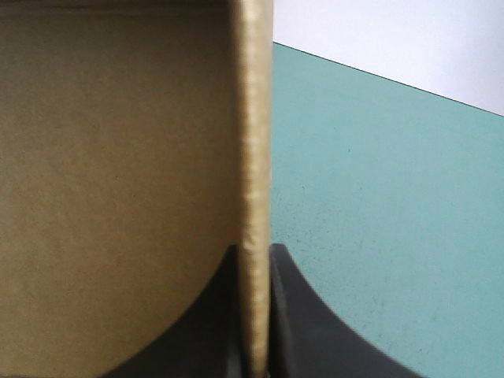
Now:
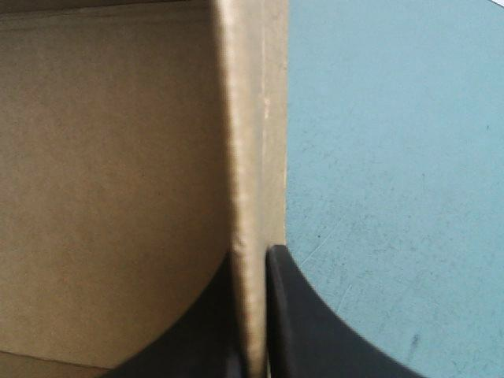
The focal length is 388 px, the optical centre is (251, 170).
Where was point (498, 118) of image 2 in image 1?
[355, 141]
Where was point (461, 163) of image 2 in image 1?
[329, 175]
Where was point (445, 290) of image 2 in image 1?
[325, 269]
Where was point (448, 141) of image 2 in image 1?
[318, 161]
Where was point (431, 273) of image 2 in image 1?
[313, 257]
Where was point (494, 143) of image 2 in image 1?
[353, 159]
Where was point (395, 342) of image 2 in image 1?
hidden
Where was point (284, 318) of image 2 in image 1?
on the gripper
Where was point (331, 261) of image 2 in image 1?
hidden
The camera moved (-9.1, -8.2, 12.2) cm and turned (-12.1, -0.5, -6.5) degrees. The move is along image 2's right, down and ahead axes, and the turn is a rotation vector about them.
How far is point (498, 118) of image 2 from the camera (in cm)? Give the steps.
In image 1: (355, 141)
Lens distortion: small
Without the rotation = (355, 141) rotated by (12.1, 0.5, 6.5) degrees = (370, 69)
Parallax in x = 370 - 498 = -128 px
Pixels from centre = 370 - 251 = 119 px
Depth = (focal length × move right - pixels from centre × move ahead) / parallax = (388 × (-9.1) - 119 × 12.2) / (-128) = (-3530.8 - 1451.8) / (-128) = -4982.6 / (-128) = 38.9 cm
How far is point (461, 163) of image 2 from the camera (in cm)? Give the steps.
In image 1: (329, 175)
Lens distortion: small
Without the rotation = (329, 175) rotated by (12.1, 0.5, 6.5) degrees = (338, 101)
Parallax in x = 338 - 461 = -123 px
Pixels from centre = 338 - 251 = 87 px
Depth = (focal length × move right - pixels from centre × move ahead) / parallax = (388 × (-9.1) - 87 × 12.2) / (-123) = (-3530.8 - 1061.4) / (-123) = -4592.2 / (-123) = 37.3 cm
